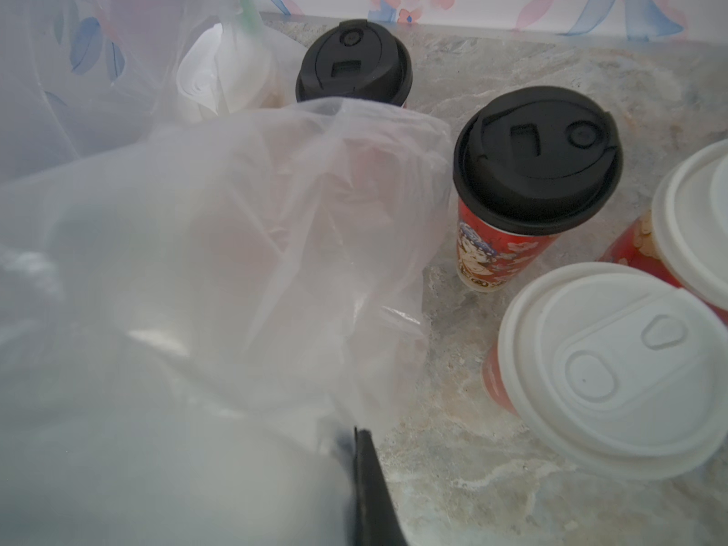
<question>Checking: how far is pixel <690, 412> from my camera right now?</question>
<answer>The distance between the lens and pixel <690, 412> is 124 mm.</answer>
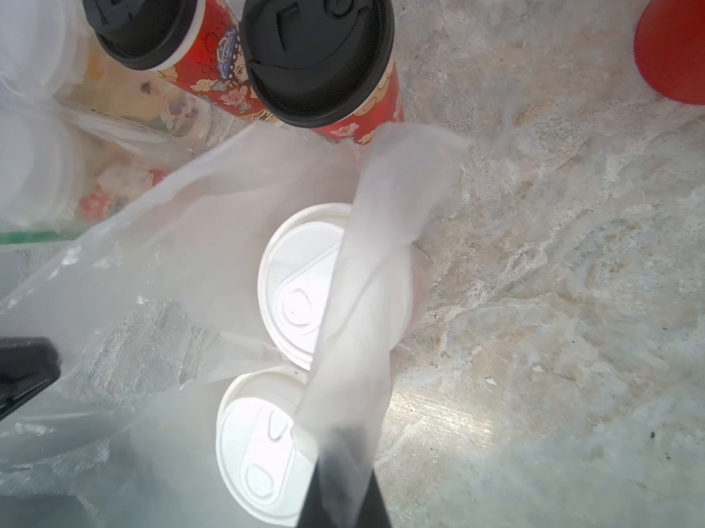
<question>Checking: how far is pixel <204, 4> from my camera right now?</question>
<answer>The distance between the lens and pixel <204, 4> is 224 mm.</answer>
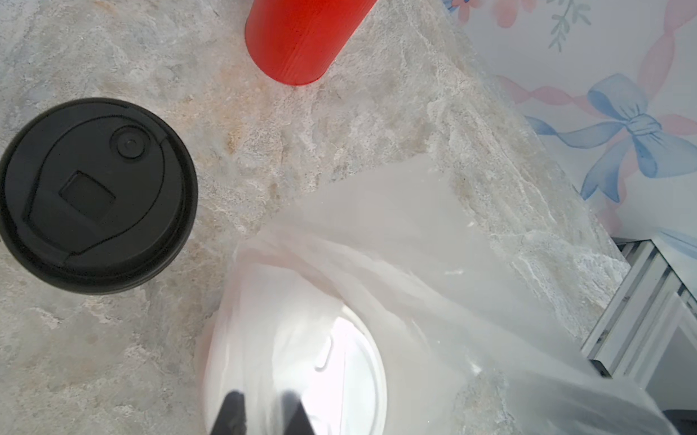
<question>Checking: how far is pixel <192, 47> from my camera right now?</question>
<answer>The distance between the lens and pixel <192, 47> is 361 mm.</answer>
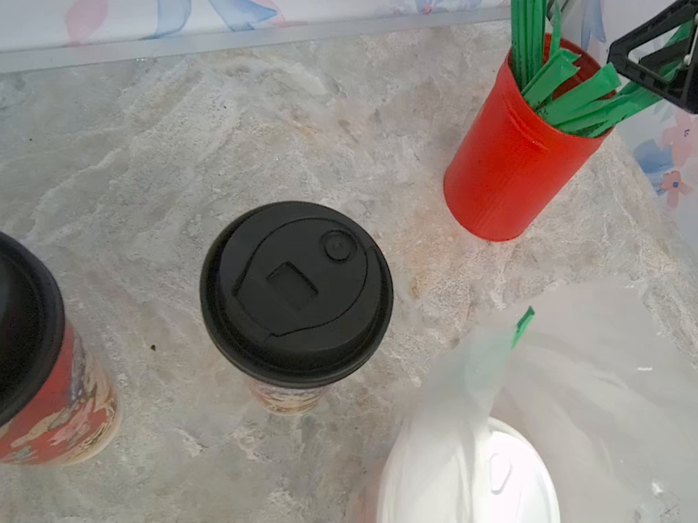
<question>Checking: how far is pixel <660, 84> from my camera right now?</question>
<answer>The distance between the lens and pixel <660, 84> is 263 mm.</answer>
